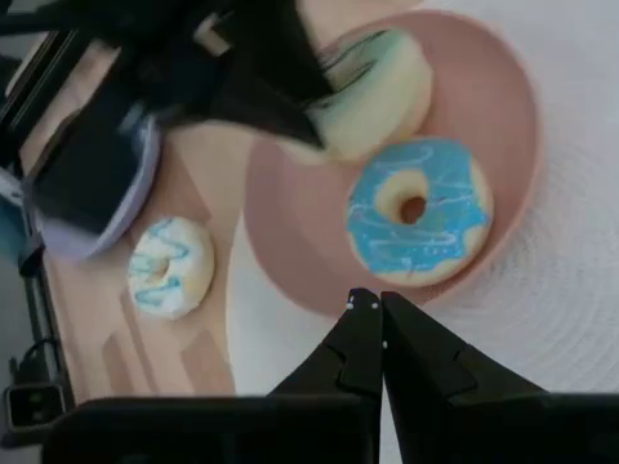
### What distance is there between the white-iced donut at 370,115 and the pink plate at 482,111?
around 8.0 cm

